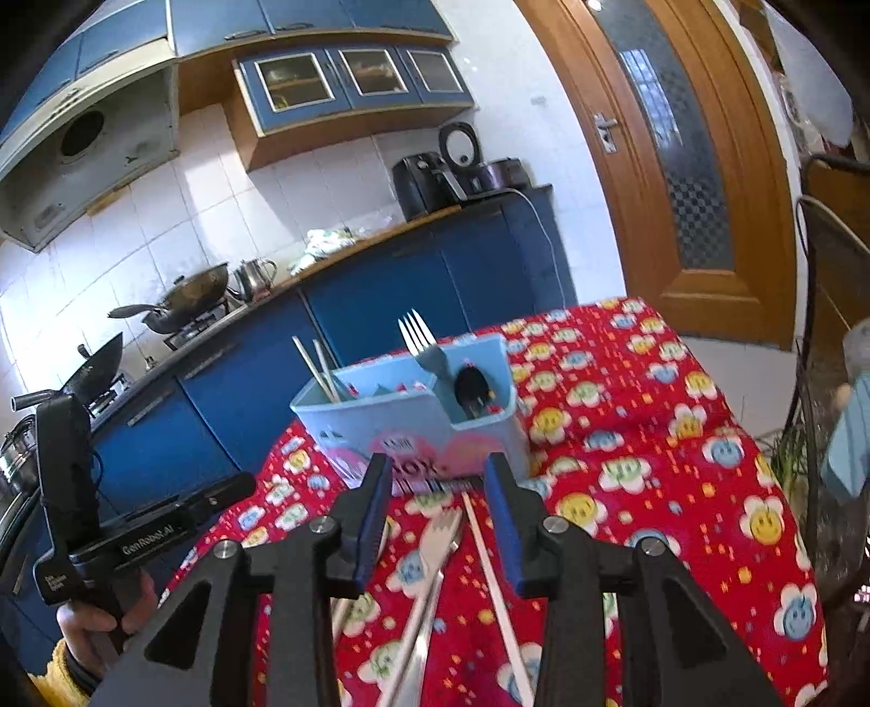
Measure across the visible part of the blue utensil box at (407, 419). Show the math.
Actual size ≈ 12.2 cm
Opposite edges: (393, 355), (424, 490)
Size in pixels = √((424 - 393)² + (490 - 355)²) = 139 px
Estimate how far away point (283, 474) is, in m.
0.408
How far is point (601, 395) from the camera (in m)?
0.299
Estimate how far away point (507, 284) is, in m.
1.239
